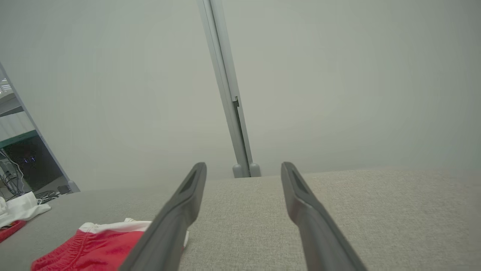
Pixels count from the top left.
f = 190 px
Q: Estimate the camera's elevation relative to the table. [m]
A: The camera is at 0.190 metres.
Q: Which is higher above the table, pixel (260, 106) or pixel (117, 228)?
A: Pixel (260, 106) is higher.
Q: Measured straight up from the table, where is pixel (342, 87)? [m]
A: It's 0.138 metres up.
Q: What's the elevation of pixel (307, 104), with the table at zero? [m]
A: It's 0.103 metres up.
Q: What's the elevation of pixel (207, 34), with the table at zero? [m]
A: It's 0.364 metres up.
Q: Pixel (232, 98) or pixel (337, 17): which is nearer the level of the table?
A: It's pixel (232, 98).
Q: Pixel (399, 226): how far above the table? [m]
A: It's 0.000 metres up.
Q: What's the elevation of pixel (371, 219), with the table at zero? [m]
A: Its height is 0.000 metres.
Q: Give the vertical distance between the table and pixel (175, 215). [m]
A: Its height is 0.149 metres.
